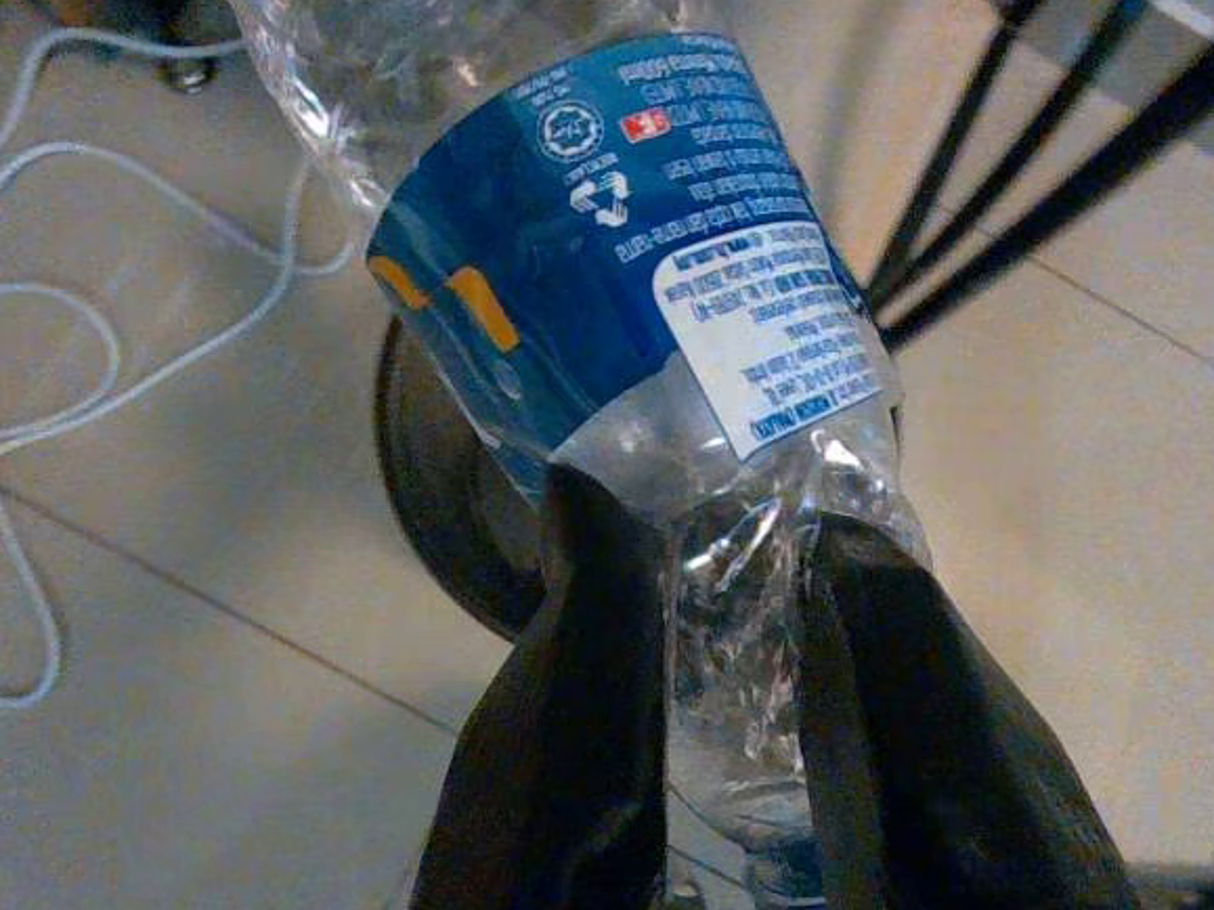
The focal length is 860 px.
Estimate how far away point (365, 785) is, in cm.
61.5
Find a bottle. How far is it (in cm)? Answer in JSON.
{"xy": [544, 133], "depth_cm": 10.3}
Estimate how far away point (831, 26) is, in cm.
69.0
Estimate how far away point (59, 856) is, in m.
0.587
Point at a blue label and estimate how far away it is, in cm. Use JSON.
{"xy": [615, 217], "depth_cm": 10.1}
